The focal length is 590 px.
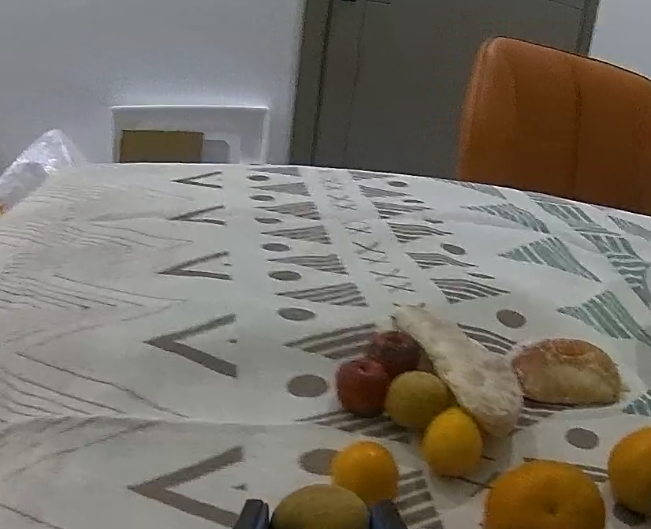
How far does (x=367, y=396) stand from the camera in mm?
243

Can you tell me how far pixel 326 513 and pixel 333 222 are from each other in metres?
0.316

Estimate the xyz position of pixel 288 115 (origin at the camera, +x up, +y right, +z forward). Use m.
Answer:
(0.447, -0.109, 1.713)

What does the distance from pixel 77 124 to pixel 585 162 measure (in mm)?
1412

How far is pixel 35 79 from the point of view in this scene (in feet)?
5.109

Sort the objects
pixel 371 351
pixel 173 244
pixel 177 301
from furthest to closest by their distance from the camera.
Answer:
pixel 173 244 > pixel 177 301 > pixel 371 351

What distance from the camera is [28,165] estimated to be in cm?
146.0

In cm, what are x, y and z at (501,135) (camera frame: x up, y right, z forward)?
(17.8, 23.2, 75.0)

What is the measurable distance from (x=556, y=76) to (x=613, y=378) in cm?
67.5

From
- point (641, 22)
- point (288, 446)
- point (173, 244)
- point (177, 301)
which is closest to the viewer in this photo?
point (288, 446)

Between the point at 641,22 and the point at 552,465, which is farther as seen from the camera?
the point at 641,22

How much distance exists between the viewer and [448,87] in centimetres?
171.4

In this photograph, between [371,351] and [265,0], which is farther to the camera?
[265,0]

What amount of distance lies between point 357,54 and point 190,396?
1.570 metres

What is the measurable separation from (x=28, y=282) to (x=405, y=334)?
0.217 m

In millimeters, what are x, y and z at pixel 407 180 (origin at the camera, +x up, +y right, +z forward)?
(81, 76, 550)

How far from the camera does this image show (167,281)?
0.329 meters

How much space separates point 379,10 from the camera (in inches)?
62.90

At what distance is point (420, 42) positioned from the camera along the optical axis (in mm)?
1648

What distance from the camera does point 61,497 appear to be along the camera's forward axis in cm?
18.4

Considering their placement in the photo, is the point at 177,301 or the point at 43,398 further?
the point at 177,301

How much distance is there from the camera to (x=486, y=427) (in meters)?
0.225

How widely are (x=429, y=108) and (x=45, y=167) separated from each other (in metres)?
1.119
